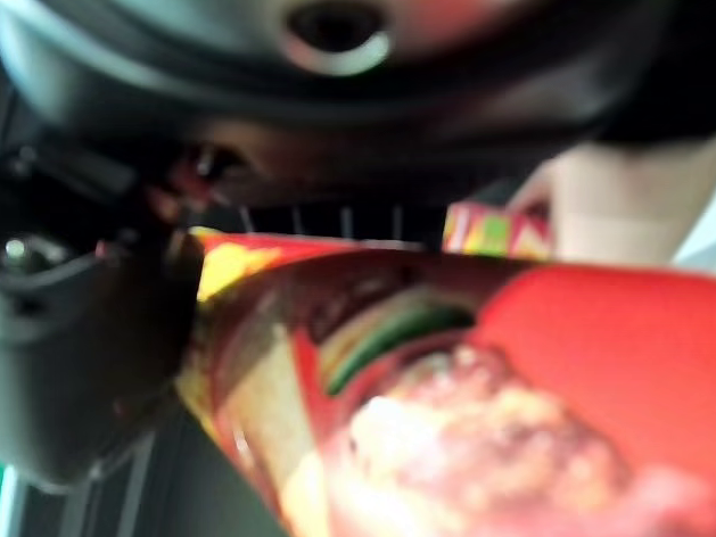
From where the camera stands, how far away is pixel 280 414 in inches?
2.49

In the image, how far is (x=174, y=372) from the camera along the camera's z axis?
0.09m

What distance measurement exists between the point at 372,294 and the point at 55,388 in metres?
0.06

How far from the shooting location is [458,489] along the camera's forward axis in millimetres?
45

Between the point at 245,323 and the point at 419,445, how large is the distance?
4.7cm

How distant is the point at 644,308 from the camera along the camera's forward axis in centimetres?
4.8

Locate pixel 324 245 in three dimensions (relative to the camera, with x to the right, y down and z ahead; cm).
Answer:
(-0.8, -0.5, 8.1)

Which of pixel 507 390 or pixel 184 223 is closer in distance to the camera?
pixel 507 390

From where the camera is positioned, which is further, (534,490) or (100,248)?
(100,248)

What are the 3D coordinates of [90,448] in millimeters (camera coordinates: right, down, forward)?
(-62, 42, 78)

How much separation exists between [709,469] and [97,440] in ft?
0.36

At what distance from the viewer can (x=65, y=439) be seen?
0.07 m

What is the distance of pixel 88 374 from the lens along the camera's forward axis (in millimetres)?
69

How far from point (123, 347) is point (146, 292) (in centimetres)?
1.2

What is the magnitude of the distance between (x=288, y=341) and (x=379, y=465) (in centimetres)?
2.9

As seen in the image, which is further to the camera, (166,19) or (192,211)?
(192,211)

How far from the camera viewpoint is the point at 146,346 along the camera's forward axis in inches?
3.11

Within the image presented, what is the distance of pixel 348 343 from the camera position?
62mm

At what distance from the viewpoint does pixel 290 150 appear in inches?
2.40

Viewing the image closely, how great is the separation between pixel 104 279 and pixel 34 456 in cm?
4.1

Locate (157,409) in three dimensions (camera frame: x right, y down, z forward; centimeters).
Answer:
(-5.3, 3.7, 9.0)
